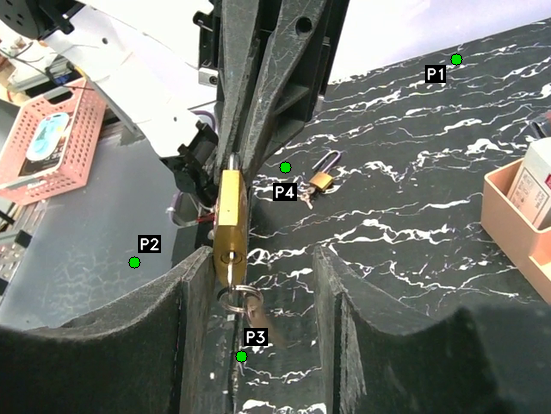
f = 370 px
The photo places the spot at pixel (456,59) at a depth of 650 mm.
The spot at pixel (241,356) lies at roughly 464 mm from the camera.
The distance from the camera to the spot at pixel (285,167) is 640 mm.
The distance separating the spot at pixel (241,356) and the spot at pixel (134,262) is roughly 276 mm.
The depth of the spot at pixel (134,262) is 635 mm.
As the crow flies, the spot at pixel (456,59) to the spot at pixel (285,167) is 358 mm.
